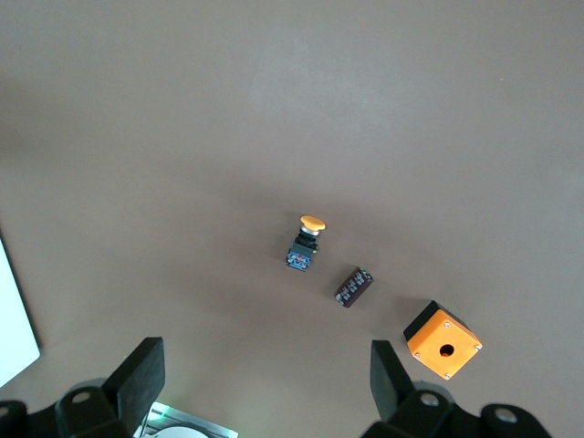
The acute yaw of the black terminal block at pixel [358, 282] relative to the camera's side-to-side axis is 50°.
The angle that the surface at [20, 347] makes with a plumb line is 1°.
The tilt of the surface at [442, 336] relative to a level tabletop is 4°.
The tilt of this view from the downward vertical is 14°.
